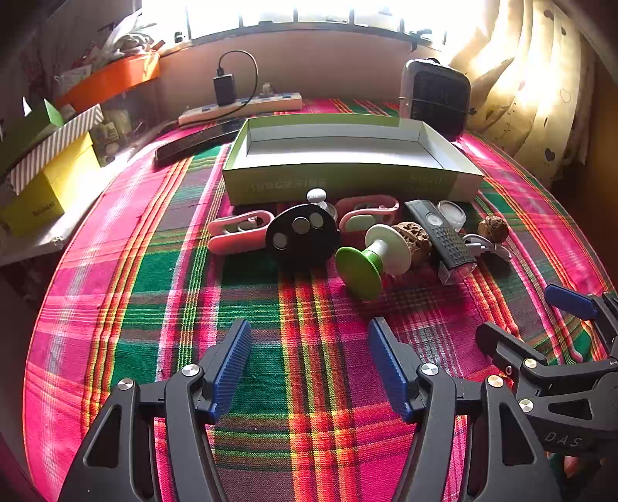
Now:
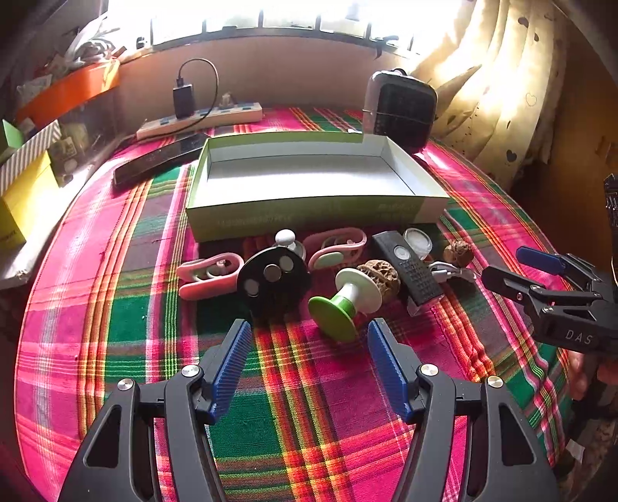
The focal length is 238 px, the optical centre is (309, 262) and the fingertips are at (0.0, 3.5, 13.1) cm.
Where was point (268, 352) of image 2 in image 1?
[290, 306]
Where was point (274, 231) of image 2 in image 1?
[307, 192]
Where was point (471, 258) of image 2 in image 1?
[506, 236]
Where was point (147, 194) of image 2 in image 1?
[187, 168]
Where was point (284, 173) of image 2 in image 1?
[321, 151]
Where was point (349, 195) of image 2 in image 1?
[381, 164]
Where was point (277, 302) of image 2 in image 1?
[305, 259]
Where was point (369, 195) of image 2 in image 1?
[401, 165]
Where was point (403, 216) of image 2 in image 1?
[437, 192]
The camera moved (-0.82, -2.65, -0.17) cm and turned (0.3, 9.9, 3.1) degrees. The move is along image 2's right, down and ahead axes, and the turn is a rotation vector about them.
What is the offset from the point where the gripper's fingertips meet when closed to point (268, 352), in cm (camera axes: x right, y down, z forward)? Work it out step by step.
Same point in image 1: (290, 306)
Lens distortion: too large to triangulate
Estimated depth ~ 13.3 cm
Right of the camera ~ -2.4 cm
Down from the camera ~ 5.3 cm
Offset = (right, down, depth) - fingertips = (-2.4, 5.3, 13.3) - (0.0, 3.5, 13.1) = (-2.4, 1.8, 0.2) cm
Between the fingers? no
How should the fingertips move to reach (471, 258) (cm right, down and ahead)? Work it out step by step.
Same point in image 1: (506, 236)
Lens distortion: too large to triangulate
Estimated depth ~ 17.2 cm
Right of the camera ~ 14.1 cm
Down from the camera ~ -0.3 cm
Offset = (right, down, depth) - fingertips = (14.1, -0.3, 17.2) - (0.0, 3.5, 13.1) = (14.1, -3.8, 4.1) cm
Between the fingers? no
